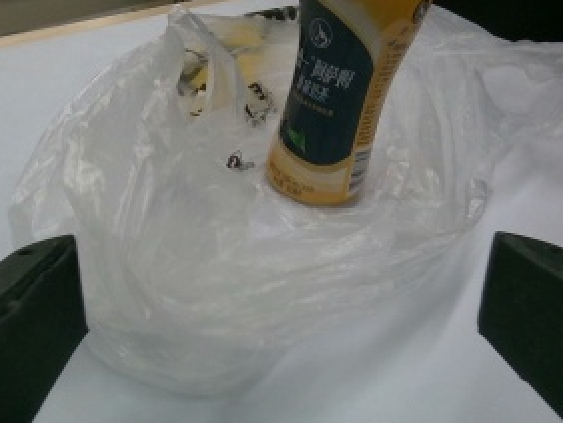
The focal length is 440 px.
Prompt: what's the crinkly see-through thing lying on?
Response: a white surface

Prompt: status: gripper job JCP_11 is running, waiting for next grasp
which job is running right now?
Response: the job running is JCP_11.

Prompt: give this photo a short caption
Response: a drink bottle on a clear plastic bag

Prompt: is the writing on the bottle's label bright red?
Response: no, it's pale, on a dark label

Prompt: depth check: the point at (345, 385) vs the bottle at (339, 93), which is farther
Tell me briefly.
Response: Probably the bottle at (339, 93).

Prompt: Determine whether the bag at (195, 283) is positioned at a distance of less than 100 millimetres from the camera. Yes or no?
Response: no

